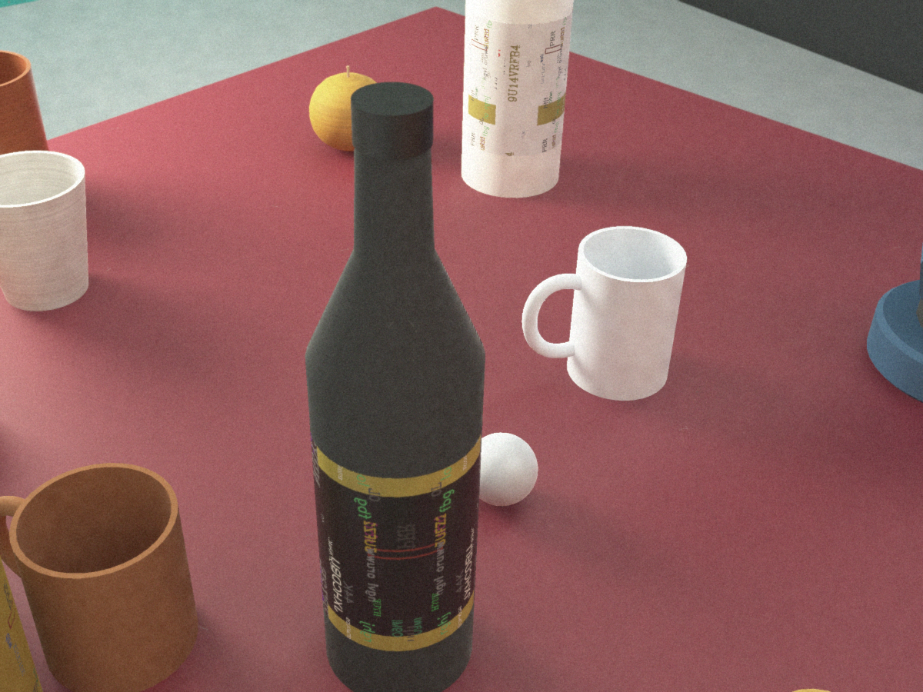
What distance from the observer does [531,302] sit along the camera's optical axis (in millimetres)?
720

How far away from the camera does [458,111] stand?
1.117 meters

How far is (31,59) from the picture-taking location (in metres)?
2.883

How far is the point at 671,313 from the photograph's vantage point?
72.0cm

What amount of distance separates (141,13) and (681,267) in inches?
111.50

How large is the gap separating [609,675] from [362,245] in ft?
0.895

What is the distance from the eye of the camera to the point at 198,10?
10.527 ft

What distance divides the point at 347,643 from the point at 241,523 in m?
0.139

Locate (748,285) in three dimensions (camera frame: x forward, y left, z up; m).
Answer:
(0.867, -0.224, 0.047)

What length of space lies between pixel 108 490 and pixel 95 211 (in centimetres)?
43.5

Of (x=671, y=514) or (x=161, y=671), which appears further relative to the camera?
(x=671, y=514)

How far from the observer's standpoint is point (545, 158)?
962 mm

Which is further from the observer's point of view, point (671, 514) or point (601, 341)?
point (601, 341)

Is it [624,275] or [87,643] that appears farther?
[624,275]

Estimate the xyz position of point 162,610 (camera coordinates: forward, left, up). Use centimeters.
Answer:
(53.4, 14.3, -12.7)

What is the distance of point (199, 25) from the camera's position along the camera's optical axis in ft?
10.200

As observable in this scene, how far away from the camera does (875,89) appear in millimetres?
2856
